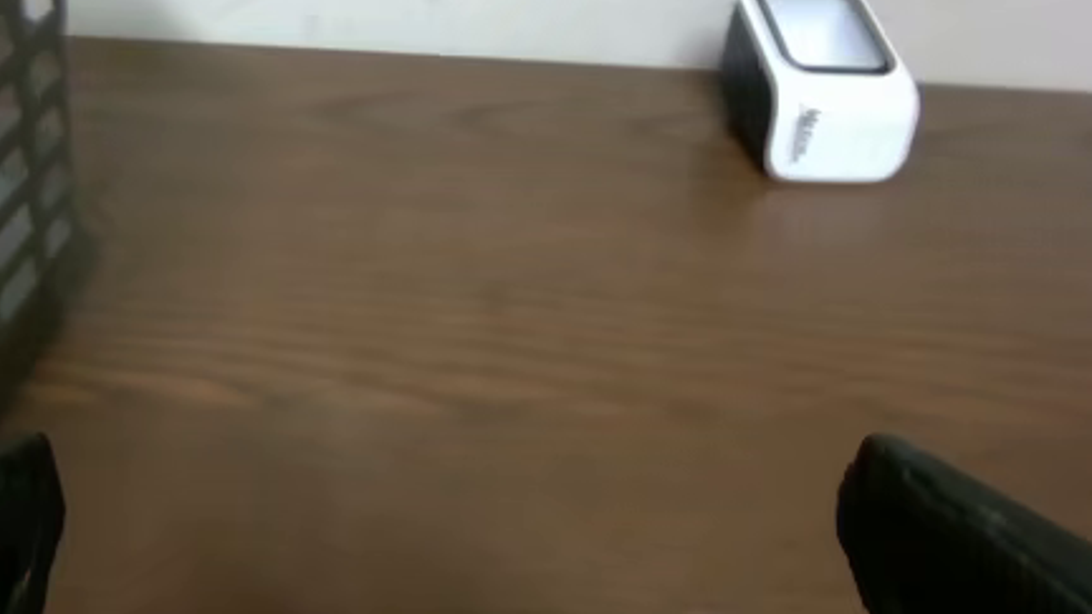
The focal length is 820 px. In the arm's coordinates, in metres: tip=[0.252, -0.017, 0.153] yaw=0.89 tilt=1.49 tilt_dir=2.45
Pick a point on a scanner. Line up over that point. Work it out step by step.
Scanner: pixel (820, 84)
Where the gripper would land: below the image
Error right in the image ≈ 0.223 m
Error up in the image ≈ 0.367 m
Image right, in the arm's axes = (cos(yaw), sin(yaw)) = (cos(0.89), sin(0.89)) = (0.629, 0.777)
Image up, in the arm's axes = (-sin(yaw), cos(yaw)) = (-0.777, 0.629)
Move = error right × image right + error up × image up = 0.223 × (0.629, 0.777) + 0.367 × (-0.777, 0.629) = (-0.145, 0.404) m
New position = tip + move = (0.252, -0.017) + (-0.145, 0.404) = (0.107, 0.387) m
Length of the move = √((-0.145)² + 0.404²) = 0.429 m
Already lined up (within 0.02 m)? 0.429 ≥ 0.02, so no
